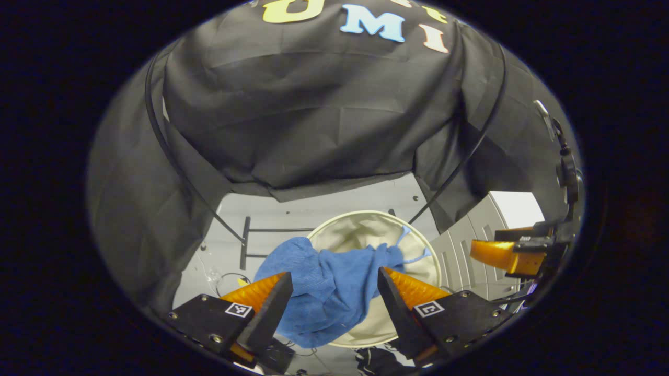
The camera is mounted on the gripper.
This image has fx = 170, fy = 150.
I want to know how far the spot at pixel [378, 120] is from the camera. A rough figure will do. The camera is 0.78 metres from the spot at pixel [378, 120].
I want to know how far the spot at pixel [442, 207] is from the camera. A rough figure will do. The camera is 1.08 metres from the spot at pixel [442, 207].
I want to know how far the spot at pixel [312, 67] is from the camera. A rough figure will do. The camera is 0.51 metres from the spot at pixel [312, 67].
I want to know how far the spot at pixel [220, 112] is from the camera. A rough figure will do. The camera is 0.58 metres from the spot at pixel [220, 112].
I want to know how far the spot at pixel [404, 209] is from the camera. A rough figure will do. The camera is 1.03 metres from the spot at pixel [404, 209].
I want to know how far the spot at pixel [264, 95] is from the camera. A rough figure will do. The camera is 0.58 metres from the spot at pixel [264, 95].
